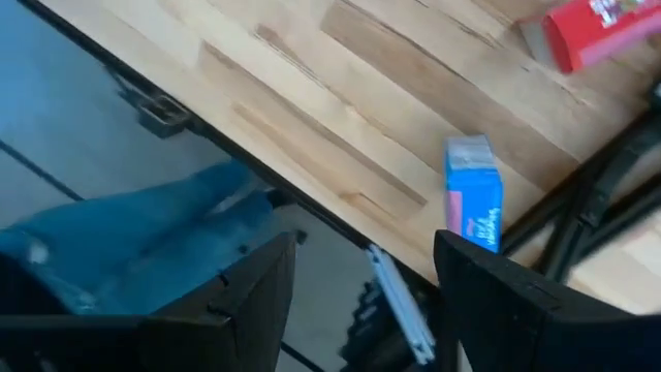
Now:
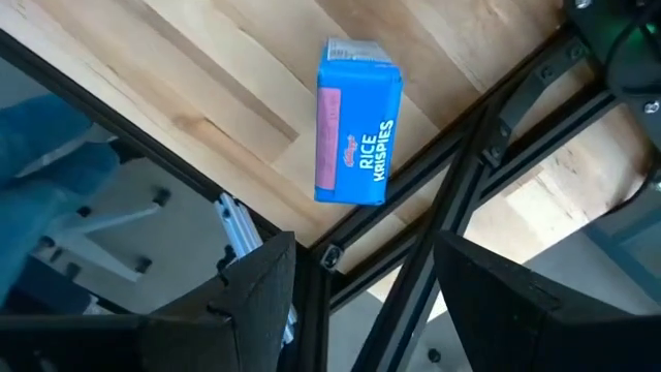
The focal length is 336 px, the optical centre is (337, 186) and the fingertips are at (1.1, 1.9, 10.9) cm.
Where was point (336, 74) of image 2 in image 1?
[458, 183]
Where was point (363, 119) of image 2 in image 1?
[477, 208]
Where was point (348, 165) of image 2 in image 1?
[469, 235]
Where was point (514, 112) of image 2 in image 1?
[610, 180]
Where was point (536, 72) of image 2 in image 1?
[627, 148]
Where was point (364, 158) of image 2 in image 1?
[480, 231]
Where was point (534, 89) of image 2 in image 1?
[627, 161]
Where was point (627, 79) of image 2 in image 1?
out of view
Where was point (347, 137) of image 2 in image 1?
[468, 219]
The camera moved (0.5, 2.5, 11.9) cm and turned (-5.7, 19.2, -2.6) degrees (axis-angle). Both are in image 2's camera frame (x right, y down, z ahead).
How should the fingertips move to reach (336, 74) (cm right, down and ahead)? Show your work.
Same point in image 1: (458, 183)
Lens distortion: small
With the camera's turn undone = (458, 183) rotated by (5.7, -19.2, 2.6) degrees = (342, 153)
Disparity in y = 153 - 74 = 79 px
Pixels from centre = 153 - 186 = -33 px
Depth = (focal length × move down - pixels from centre × move ahead) / disparity = (336 × 2.5 - (-33) × 11.9) / 79 = (840 - (-392.7)) / 79 = 1232.7 / 79 = 15.6 cm
Right of the camera = (x - centre x) × depth / focal length = (336 - 337) × 15.6 / 336 = 0.0 cm
Down from the camera = (y - centre y) × depth / focal length = (74 - 186) × 15.6 / 336 = -5.2 cm
Offset = (right, down, depth) - fingertips = (0.0, -5.2, 15.6) - (1.1, 1.9, 10.9) = (-1.1, -7.1, 4.7) cm
Between the fingers? no
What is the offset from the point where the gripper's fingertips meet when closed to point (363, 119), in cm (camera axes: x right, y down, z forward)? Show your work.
Same point in image 1: (477, 208)
Lens distortion: small
With the camera's turn undone = (477, 208) rotated by (5.7, -19.2, 2.6) degrees = (357, 177)
Disparity in y = 177 - 119 = 58 px
Pixels from centre = 177 - 186 = -9 px
Depth = (focal length × move down - pixels from centre × move ahead) / disparity = (336 × 2.5 - (-9) × 11.9) / 58 = (840 - (-107.1)) / 58 = 947.1 / 58 = 16.3 cm
Right of the camera = (x - centre x) × depth / focal length = (363 - 337) × 16.3 / 336 = 1.3 cm
Down from the camera = (y - centre y) × depth / focal length = (119 - 186) × 16.3 / 336 = -3.3 cm
Offset = (right, down, depth) - fingertips = (1.3, -3.3, 16.3) - (1.1, 1.9, 10.9) = (0.2, -5.2, 5.4) cm
Between the fingers? no
